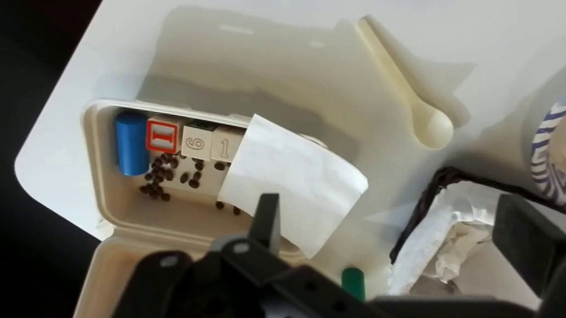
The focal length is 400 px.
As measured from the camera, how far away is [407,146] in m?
0.406

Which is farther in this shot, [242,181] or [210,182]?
[210,182]

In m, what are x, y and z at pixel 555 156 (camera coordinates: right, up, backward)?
(0.269, 0.002, -0.379)

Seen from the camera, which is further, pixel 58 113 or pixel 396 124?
pixel 58 113

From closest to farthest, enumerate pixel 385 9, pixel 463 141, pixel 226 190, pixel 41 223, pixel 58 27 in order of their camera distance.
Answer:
pixel 385 9
pixel 463 141
pixel 226 190
pixel 58 27
pixel 41 223

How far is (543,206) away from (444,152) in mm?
103

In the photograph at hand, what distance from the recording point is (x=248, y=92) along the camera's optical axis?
40.5cm

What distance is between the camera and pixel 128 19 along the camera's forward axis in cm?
38.7

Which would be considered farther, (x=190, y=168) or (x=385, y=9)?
(x=190, y=168)

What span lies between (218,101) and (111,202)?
167 millimetres

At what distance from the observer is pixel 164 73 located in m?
0.409

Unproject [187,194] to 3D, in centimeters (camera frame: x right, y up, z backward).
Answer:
(-11.1, -4.2, -47.4)

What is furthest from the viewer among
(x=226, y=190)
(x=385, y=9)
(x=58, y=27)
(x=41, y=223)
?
(x=41, y=223)

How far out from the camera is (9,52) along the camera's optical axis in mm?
538

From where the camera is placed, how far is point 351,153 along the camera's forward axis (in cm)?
41.9

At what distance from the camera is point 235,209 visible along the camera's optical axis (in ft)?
1.549

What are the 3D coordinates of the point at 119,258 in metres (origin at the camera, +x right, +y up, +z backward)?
(-0.186, -0.114, -0.469)

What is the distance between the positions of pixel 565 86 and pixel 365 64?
18.4 centimetres

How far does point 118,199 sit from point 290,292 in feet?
1.363

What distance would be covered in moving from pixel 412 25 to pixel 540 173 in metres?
0.187

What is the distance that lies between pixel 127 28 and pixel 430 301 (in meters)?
0.383

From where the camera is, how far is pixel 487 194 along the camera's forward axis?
0.345 meters

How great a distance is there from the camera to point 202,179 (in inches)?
18.05
